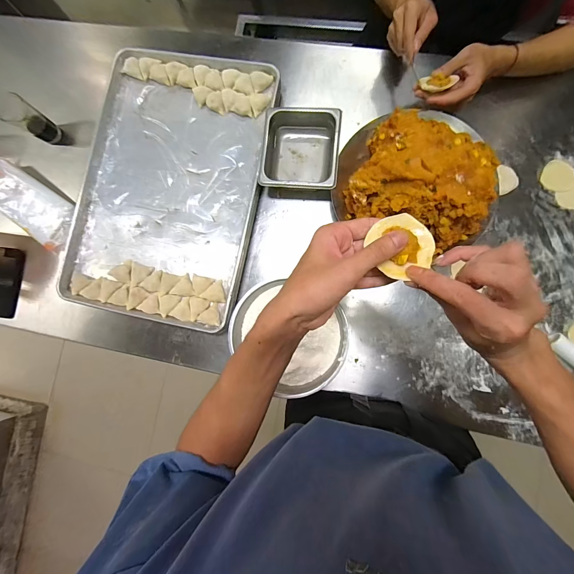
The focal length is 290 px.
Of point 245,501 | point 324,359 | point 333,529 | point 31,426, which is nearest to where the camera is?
point 333,529

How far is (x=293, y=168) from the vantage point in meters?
0.673

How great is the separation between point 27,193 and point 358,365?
916 mm

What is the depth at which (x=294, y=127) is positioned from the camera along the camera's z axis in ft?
2.172

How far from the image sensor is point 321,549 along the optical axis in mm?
201

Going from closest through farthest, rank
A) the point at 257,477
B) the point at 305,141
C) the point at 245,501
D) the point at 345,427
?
the point at 245,501 → the point at 257,477 → the point at 345,427 → the point at 305,141

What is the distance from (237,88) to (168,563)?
2.660 ft

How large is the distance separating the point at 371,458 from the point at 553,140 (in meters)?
0.783

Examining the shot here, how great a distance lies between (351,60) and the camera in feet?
2.267

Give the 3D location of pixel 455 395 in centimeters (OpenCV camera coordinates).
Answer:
(34.9, 22.5, 60.7)

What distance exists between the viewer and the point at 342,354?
55.4 cm

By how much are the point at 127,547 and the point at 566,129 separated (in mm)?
1018

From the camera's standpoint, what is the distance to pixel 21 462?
168.4 cm

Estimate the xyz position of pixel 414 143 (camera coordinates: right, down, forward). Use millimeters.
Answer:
(219, -247, 504)

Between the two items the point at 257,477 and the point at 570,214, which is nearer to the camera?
the point at 257,477

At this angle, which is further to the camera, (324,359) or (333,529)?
(324,359)

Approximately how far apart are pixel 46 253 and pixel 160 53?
0.579m

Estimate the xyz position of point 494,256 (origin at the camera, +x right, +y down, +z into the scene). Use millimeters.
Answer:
(176, -26, 249)

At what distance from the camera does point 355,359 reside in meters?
0.630

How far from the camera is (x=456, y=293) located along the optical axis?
24.9 centimetres

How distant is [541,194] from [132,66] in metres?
0.987

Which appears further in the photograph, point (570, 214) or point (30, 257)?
point (30, 257)

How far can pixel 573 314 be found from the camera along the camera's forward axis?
603mm
